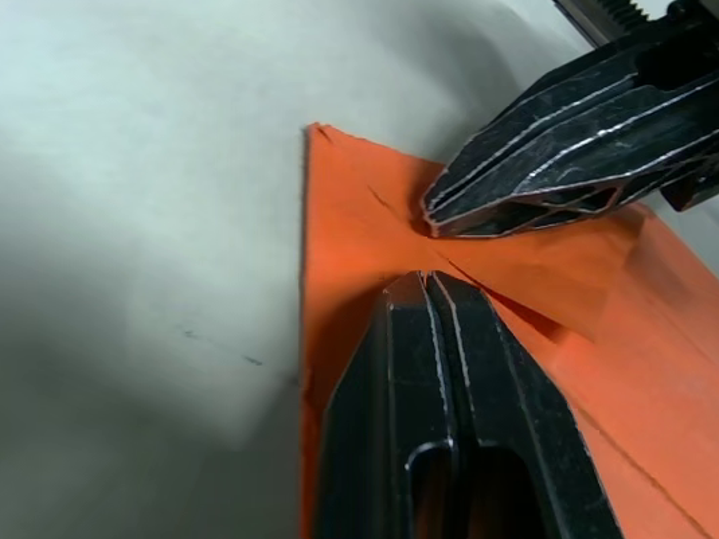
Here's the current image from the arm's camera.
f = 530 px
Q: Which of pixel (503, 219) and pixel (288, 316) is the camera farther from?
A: pixel (503, 219)
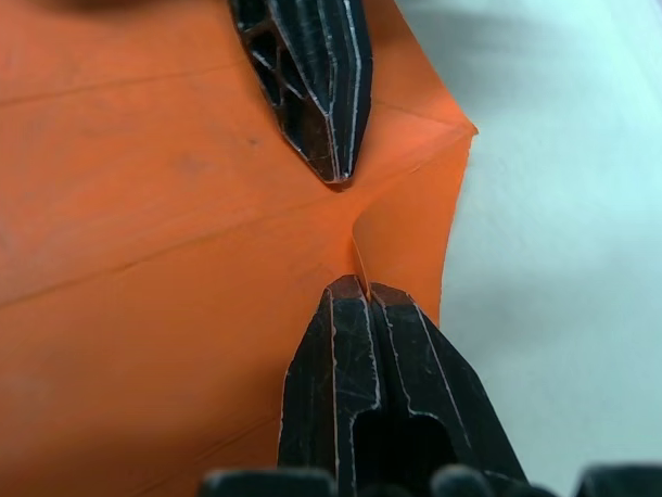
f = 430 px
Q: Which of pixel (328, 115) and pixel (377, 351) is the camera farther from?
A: pixel (328, 115)
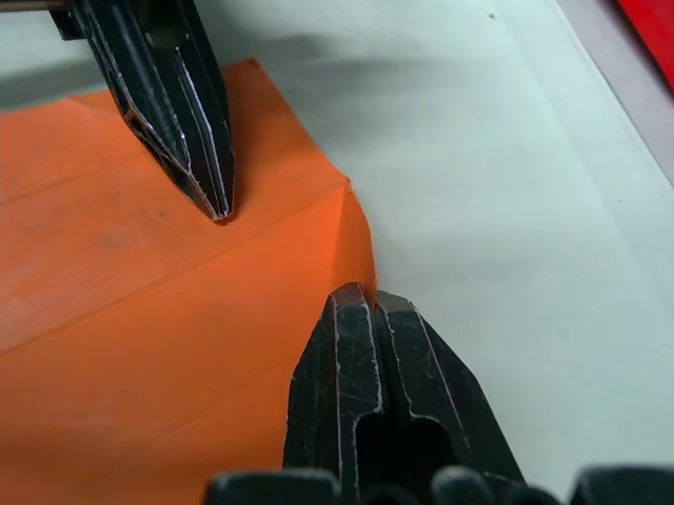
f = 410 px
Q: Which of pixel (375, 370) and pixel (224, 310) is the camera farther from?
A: pixel (224, 310)
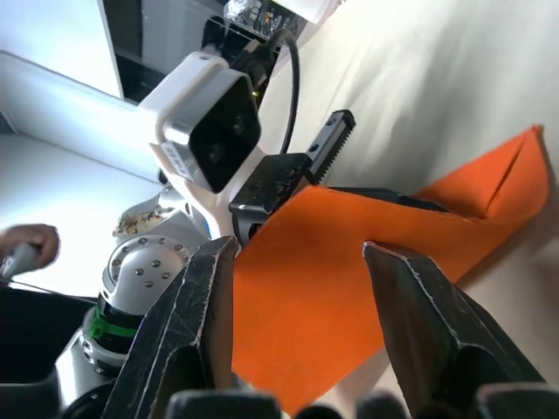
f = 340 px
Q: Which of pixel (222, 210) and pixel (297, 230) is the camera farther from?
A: pixel (222, 210)
